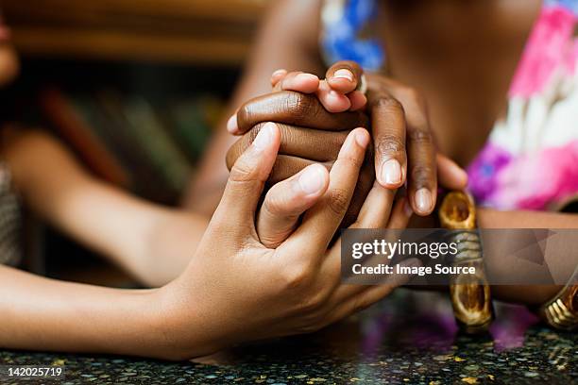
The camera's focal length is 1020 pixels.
the gold bangle bracelet at pixel (467, 256) span - 7.3 centimetres.
the gold bangle bracelet at pixel (467, 256) depth from viewpoint - 52.0 centimetres.
